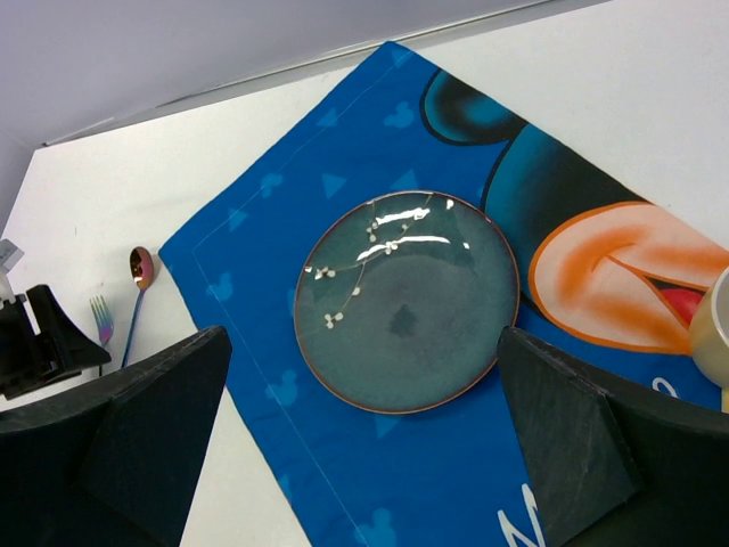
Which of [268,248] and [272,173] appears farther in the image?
[272,173]

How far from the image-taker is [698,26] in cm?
42.6

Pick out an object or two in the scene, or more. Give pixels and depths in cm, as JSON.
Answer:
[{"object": "shiny rainbow metal spoon", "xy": [140, 270], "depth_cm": 57.2}, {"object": "round dark teal plate", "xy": [404, 301], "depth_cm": 42.5}, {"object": "big flat white bench", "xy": [638, 68], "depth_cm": 43.3}, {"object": "beige cup", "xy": [712, 331], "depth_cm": 26.6}, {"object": "blue cloth mouse-print mat", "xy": [263, 239], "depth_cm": 52.9}]

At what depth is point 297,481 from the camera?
40.6 centimetres

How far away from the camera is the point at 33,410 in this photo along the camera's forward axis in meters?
0.079

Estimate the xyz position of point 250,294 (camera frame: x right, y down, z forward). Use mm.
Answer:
(-124, 25, 506)

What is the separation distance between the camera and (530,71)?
479 mm

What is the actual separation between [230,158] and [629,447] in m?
0.605

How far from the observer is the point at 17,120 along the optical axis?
801 mm

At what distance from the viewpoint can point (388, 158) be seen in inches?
19.77

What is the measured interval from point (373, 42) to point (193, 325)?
429mm

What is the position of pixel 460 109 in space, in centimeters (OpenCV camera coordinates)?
(11.0, -17.8, 49.2)

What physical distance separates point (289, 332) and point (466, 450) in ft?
0.680

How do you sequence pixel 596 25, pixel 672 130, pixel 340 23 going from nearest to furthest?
pixel 672 130 < pixel 596 25 < pixel 340 23

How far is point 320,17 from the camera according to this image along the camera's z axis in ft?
1.860

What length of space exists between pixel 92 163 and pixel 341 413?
618mm

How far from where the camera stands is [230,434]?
45.5 cm

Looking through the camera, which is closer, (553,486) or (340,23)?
(553,486)
